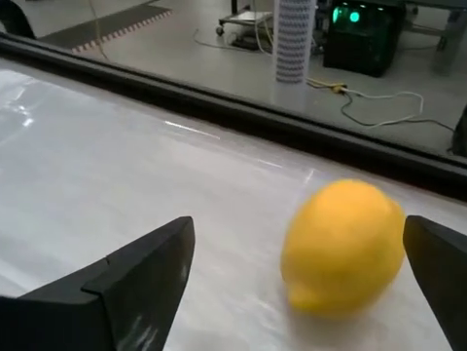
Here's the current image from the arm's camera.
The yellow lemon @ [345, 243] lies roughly 26 millimeters from the fingertips.
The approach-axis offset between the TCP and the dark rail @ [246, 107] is 162 millimeters.
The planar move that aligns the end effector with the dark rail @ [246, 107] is 31 millimeters to the left and 18 millimeters up.
